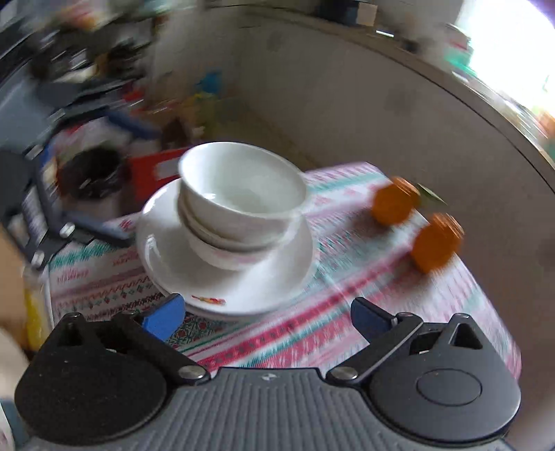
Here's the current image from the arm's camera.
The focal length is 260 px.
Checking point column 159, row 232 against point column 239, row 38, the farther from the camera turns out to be point column 239, row 38.
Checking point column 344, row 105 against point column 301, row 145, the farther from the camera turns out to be point column 301, row 145.
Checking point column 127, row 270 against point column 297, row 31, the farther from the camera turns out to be point column 297, row 31.
